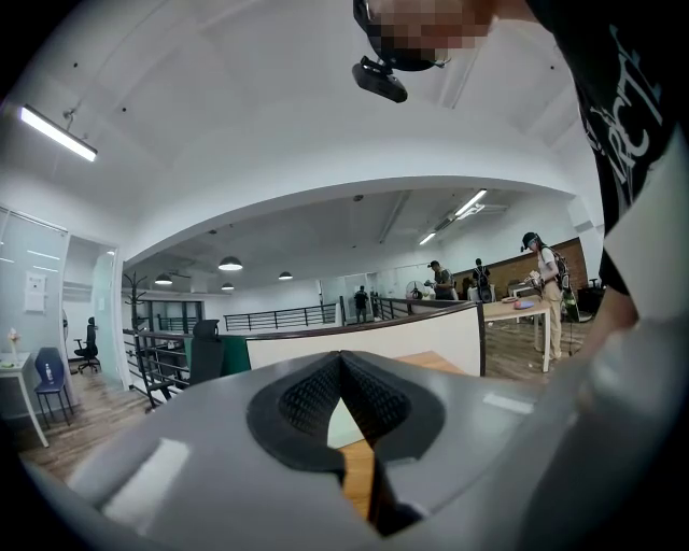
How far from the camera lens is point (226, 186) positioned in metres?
1.273

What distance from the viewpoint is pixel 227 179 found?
4.212ft

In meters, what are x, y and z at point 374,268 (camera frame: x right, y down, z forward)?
(0.942, -0.212, 5.190)

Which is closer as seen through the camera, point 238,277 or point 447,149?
point 447,149

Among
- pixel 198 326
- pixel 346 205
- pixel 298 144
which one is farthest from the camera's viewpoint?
pixel 346 205

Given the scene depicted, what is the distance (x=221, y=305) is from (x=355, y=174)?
7.009 metres

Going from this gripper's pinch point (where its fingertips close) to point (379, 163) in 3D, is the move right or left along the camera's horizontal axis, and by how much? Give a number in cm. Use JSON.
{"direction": "right", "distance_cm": 29.1}

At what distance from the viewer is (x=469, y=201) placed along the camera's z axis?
295.6 cm

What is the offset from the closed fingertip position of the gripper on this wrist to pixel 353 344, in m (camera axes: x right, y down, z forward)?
(0.054, 0.445, 0.992)

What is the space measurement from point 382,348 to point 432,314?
0.463m

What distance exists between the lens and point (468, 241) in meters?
4.448

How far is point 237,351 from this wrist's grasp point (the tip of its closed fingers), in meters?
1.410

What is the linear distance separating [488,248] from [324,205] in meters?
4.781

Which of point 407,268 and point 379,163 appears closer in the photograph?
point 379,163

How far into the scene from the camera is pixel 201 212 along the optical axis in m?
1.261

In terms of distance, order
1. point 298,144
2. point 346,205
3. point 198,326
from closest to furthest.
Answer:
point 198,326
point 298,144
point 346,205

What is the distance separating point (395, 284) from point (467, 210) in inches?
118.81

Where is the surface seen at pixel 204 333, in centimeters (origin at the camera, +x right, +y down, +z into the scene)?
(-113.8, 47.0, 102.9)

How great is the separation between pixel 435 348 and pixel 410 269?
14.397ft

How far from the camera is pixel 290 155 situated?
127.5cm

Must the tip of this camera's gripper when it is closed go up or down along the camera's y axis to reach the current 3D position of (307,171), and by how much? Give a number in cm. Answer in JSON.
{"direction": "up", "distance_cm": 94.6}

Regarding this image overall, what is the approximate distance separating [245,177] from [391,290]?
483.6 centimetres

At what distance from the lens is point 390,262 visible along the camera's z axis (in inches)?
204.76

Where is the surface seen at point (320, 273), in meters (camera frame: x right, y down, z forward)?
(-0.809, -0.038, 5.275)

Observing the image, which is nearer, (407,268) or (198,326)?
(198,326)

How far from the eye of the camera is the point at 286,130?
4.319ft

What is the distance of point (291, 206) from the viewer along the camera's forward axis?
1364 millimetres
